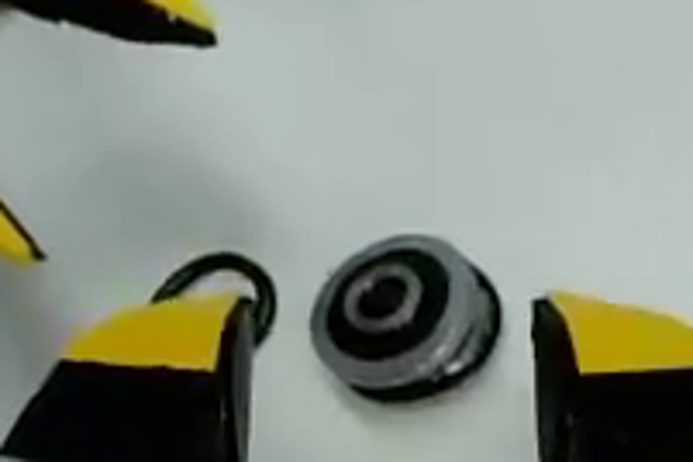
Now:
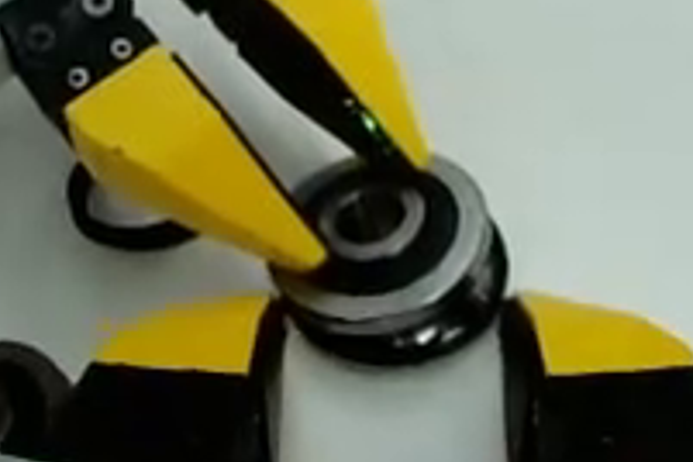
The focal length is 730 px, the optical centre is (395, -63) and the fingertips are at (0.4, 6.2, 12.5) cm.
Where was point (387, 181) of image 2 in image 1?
[383, 260]
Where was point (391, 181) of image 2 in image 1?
[386, 259]
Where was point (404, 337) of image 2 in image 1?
[422, 380]
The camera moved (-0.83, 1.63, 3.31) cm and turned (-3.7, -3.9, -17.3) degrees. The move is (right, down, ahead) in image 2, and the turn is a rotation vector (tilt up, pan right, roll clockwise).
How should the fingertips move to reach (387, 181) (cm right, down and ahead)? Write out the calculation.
Same point in image 1: (383, 260)
Lens distortion: too large to triangulate
Depth by eye ~ 13.2 cm
Right of the camera ~ -0.1 cm
Down from the camera ~ 4.6 cm
Offset = (right, down, depth) - fingertips = (-0.1, 4.6, 13.2) - (0.4, 6.2, 12.5) = (-0.5, -1.6, 0.7) cm
Between the fingers? maybe
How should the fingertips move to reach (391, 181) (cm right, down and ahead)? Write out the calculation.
Same point in image 1: (386, 259)
Lens distortion: too large to triangulate
Depth by eye ~ 13.2 cm
Right of the camera ~ -0.1 cm
Down from the camera ~ 4.6 cm
Offset = (right, down, depth) - fingertips = (-0.1, 4.6, 13.2) - (0.4, 6.2, 12.5) = (-0.5, -1.6, 0.7) cm
Between the fingers? maybe
